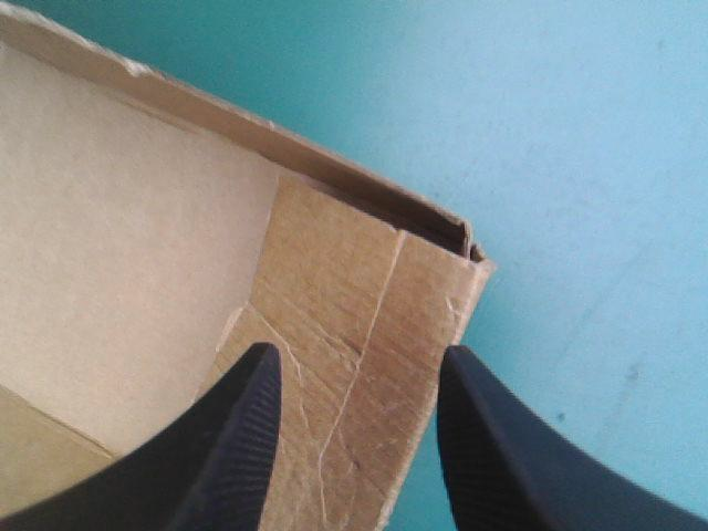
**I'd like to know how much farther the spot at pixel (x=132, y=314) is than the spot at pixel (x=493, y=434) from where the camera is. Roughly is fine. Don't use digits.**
twenty-one centimetres

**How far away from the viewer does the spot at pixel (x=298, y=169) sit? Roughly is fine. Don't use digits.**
twenty-eight centimetres

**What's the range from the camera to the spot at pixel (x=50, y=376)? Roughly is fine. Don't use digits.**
thirty-one centimetres

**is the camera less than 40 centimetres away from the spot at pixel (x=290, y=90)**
yes

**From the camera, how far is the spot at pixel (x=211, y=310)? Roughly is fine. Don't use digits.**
twenty-nine centimetres

